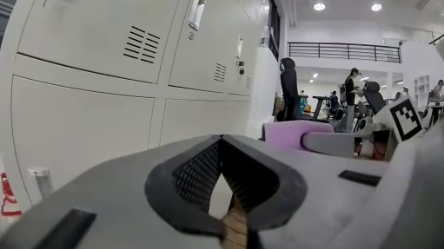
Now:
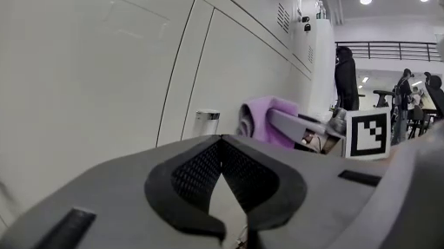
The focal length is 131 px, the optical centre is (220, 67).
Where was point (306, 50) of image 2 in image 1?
[243, 83]
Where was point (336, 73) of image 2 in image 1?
[282, 79]
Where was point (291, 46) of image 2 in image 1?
[227, 89]
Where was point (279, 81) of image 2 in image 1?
[216, 118]
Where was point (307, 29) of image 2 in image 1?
[241, 72]
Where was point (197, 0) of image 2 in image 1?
[156, 99]
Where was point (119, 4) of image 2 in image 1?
[117, 121]
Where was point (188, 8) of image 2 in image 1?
[152, 107]
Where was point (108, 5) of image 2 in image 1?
[111, 124]
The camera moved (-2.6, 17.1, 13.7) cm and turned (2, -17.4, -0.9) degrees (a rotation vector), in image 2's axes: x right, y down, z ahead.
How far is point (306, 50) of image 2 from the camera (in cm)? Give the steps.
Match in image 1: (243, 83)
Lens distortion: too large to triangulate
Estimated depth ≈ 45.7 cm
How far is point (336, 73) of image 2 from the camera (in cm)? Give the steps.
Match in image 1: (282, 79)
Lens distortion: too large to triangulate
Estimated depth ≈ 119.4 cm
